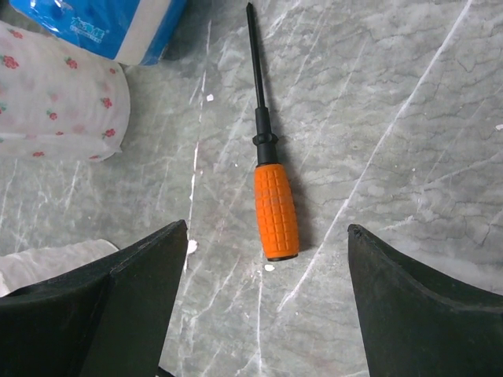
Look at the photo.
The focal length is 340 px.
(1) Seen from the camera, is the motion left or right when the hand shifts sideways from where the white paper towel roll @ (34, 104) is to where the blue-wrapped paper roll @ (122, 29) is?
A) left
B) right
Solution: B
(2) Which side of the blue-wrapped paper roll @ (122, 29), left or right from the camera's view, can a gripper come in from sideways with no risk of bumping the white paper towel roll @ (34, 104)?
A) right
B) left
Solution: A
